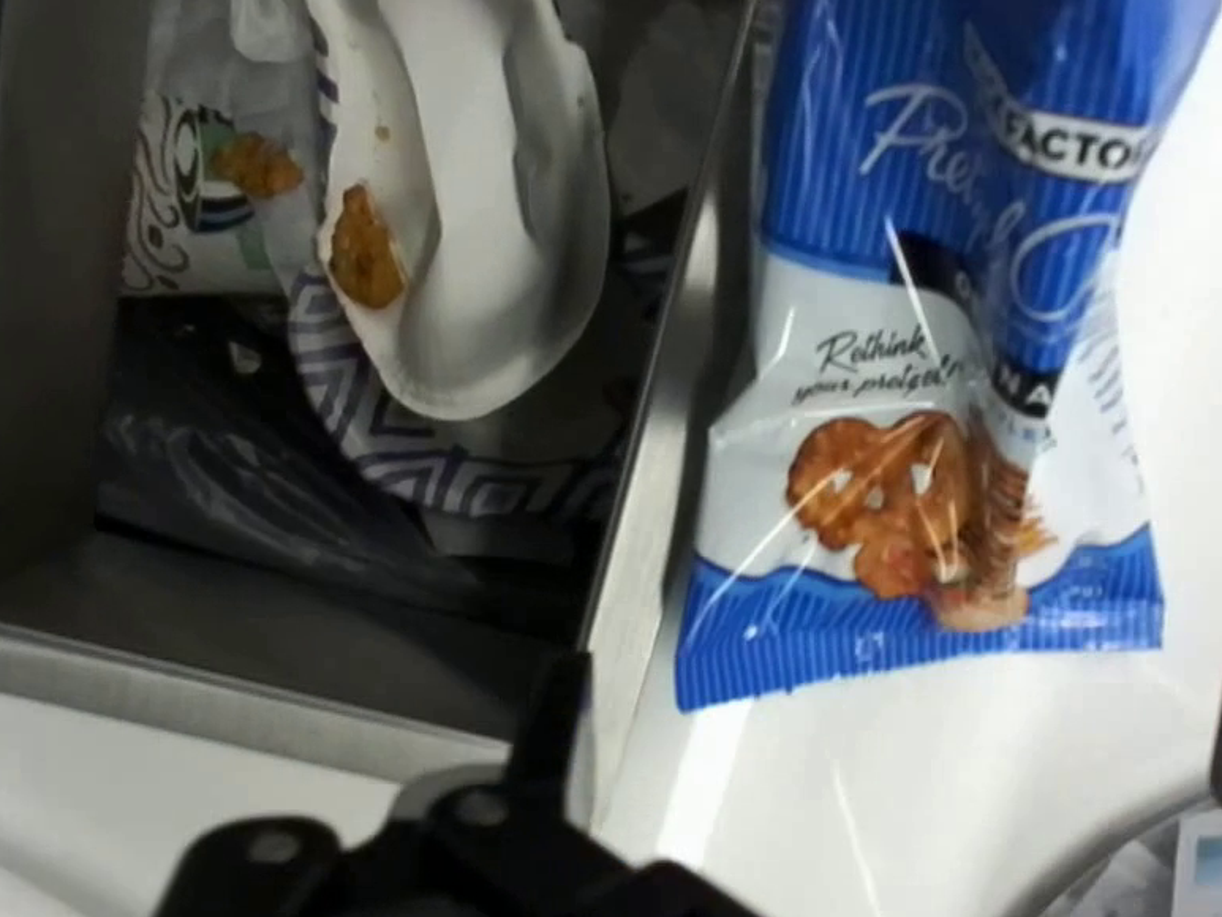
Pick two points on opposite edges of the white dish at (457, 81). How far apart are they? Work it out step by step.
Actual span ≈ 10.1 cm
Edges: (326, 212), (607, 201)
Span in the image = √((607 - 326)² + (212 - 201)²) = 281 px
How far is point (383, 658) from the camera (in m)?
0.325
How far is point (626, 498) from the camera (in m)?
0.273
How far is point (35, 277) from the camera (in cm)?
28.1
